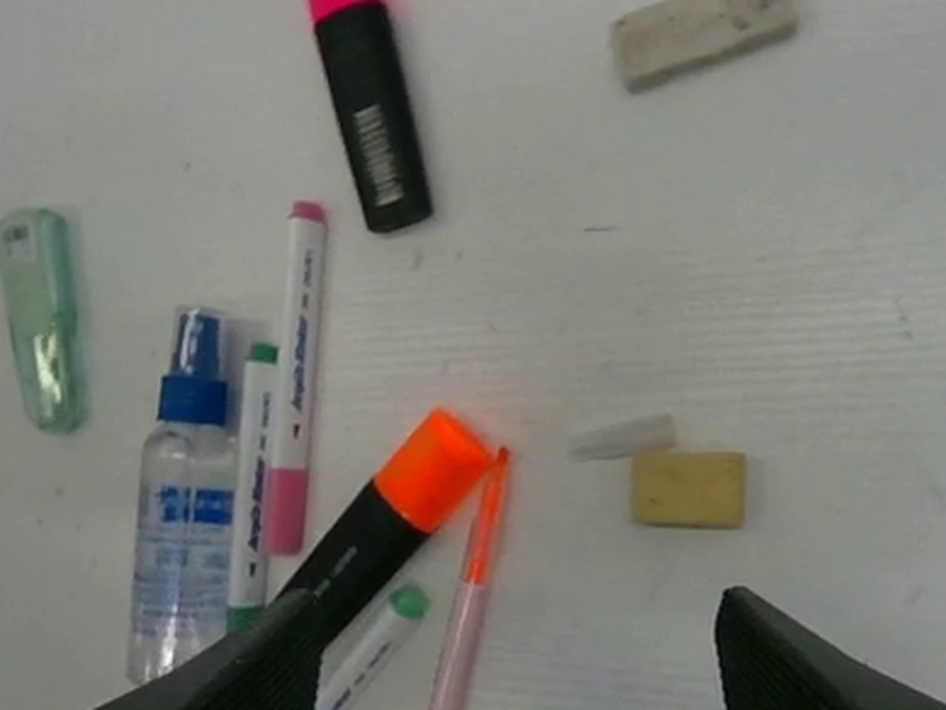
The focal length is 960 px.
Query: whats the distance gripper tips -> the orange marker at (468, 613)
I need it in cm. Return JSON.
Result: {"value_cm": 16.5}
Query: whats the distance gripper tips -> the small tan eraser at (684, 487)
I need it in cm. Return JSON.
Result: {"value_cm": 14.2}
